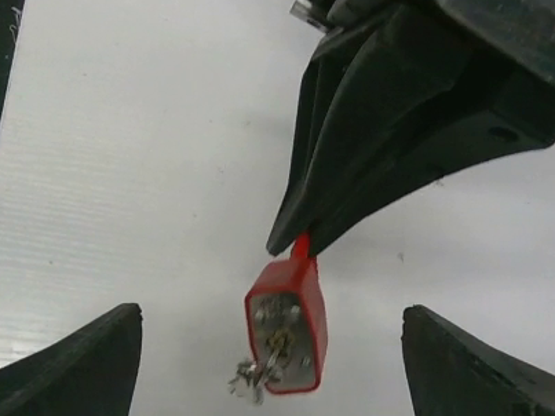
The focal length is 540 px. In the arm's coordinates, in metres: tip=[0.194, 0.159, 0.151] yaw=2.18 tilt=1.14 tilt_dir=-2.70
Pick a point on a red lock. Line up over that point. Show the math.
Red lock: pixel (285, 309)
Where the gripper would land: (183, 350)
Offset right in the picture ≈ 0.018 m
Offset up in the picture ≈ 0.008 m
Picture right, in the arm's axes = (cos(yaw), sin(yaw)) = (cos(2.18), sin(2.18)) = (-0.572, 0.820)
Picture up, in the arm's axes = (-sin(yaw), cos(yaw)) = (-0.820, -0.572)
Move = offset right · picture right + offset up · picture up = 0.018 · (-0.572, 0.820) + 0.008 · (-0.820, -0.572) = (-0.017, 0.010) m
Goal = tip + move = (0.194, 0.159) + (-0.017, 0.010) = (0.177, 0.169) m
Distance to move = √((-0.017)² + 0.010²) = 0.01972 m
Lined up to begin with (within 0.02 m)? 0.01972 < 0.02, so yes
